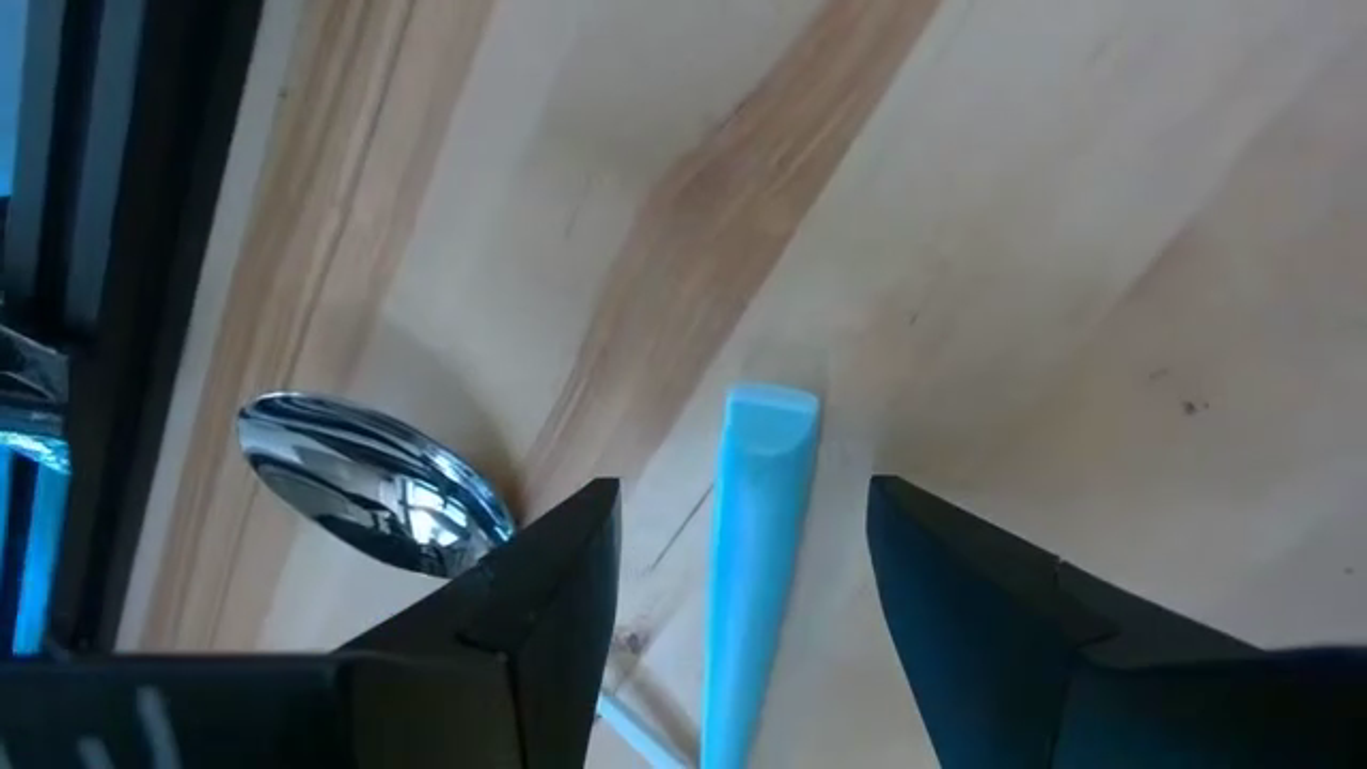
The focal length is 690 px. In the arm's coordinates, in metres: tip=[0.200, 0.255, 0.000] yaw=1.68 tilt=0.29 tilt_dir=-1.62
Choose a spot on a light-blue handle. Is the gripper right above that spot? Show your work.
Light-blue handle: pixel (765, 460)
Where the gripper would land: (752, 509)
Offset right in the picture ≈ 0.002 m
Offset up in the picture ≈ 0.009 m
Picture right, in the arm's axes = (cos(yaw), sin(yaw)) = (cos(1.68), sin(1.68)) = (-0.109, 0.994)
Picture up, in the arm's axes = (-sin(yaw), cos(yaw)) = (-0.994, -0.109)
Move = offset right · picture right + offset up · picture up = 0.002 · (-0.109, 0.994) + 0.009 · (-0.994, -0.109) = (-0.009, 0.001) m
Goal = tip + move = (0.200, 0.255) + (-0.009, 0.001) = (0.191, 0.256) m
Distance to move = √((-0.009)² + 0.001²) = 0.009 m
Lined up (within 0.02 m)? 0.009 < 0.02, so yes
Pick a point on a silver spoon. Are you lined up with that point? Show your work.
Silver spoon: pixel (357, 471)
Where the gripper would land: (752, 509)
Offset right in the picture ≈ -0.069 m
Offset up in the picture ≈ 0.002 m
Picture right, in the arm's axes = (cos(yaw), sin(yaw)) = (cos(1.68), sin(1.68)) = (-0.109, 0.994)
Picture up, in the arm's axes = (-sin(yaw), cos(yaw)) = (-0.994, -0.109)
Move = offset right · picture right + offset up · picture up = -0.069 · (-0.109, 0.994) + 0.002 · (-0.994, -0.109) = (0.006, -0.069) m
Goal = tip + move = (0.200, 0.255) + (0.006, -0.069) = (0.206, 0.186) m
Distance to move = √(0.006² + (-0.069)²) = 0.069 m
Lined up (within 0.02 m)? 0.069 ≥ 0.02, so no
